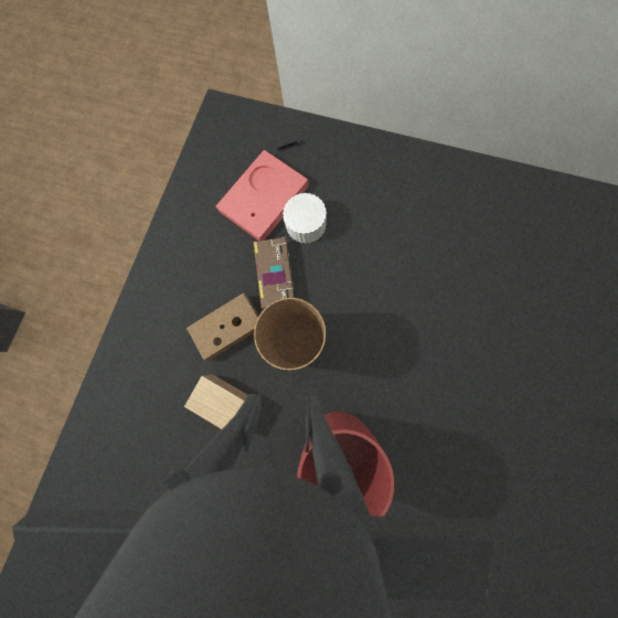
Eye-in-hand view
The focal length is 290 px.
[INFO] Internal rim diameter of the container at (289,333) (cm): 6.6
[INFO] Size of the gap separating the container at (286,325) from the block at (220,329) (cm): 1.5
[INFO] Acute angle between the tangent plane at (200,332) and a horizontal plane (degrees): 0
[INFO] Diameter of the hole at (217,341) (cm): 1.1
